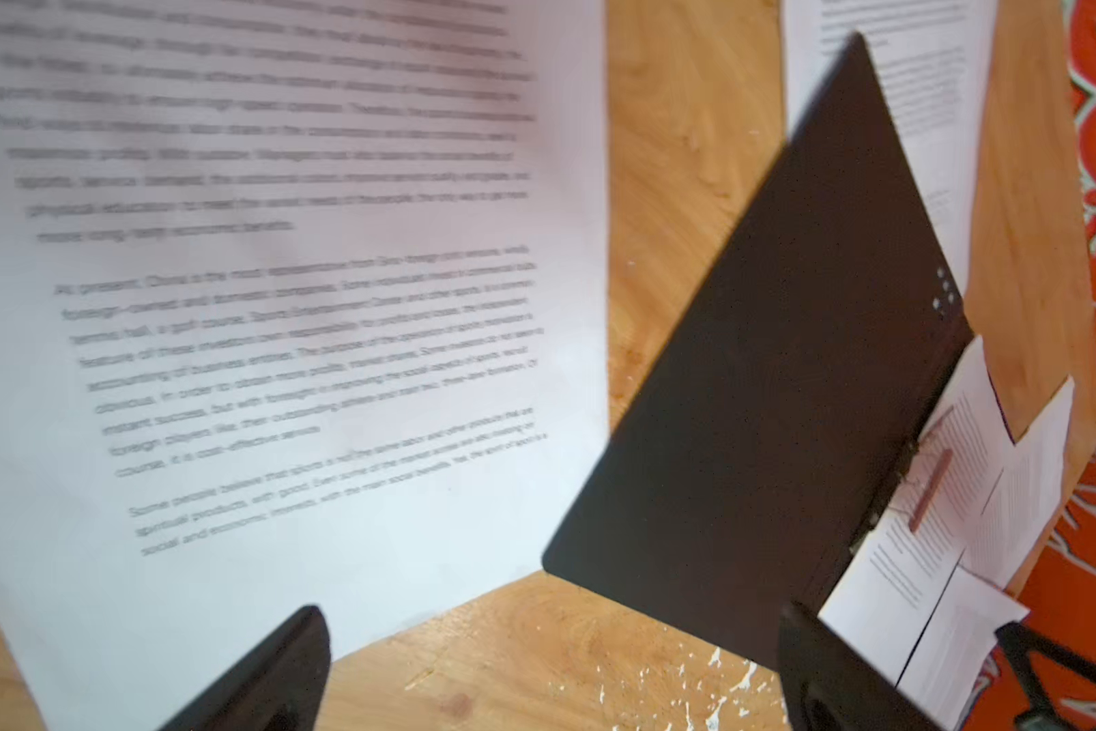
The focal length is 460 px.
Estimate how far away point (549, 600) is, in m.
0.229
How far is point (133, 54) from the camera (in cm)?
12.0
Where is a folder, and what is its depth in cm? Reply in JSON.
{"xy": [750, 468], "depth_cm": 28.1}
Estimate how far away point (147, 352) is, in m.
0.134
